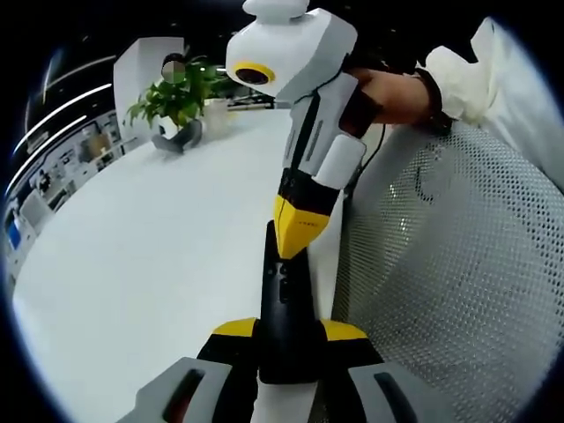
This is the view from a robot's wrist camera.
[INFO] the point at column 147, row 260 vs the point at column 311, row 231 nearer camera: The point at column 311, row 231.
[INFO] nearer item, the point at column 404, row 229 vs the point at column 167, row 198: The point at column 404, row 229.
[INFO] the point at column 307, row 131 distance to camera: 4.7 inches.
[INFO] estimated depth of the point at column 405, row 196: 5.5 inches.
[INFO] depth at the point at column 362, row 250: 6.5 inches.
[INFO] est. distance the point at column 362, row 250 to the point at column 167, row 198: 11.7 inches.
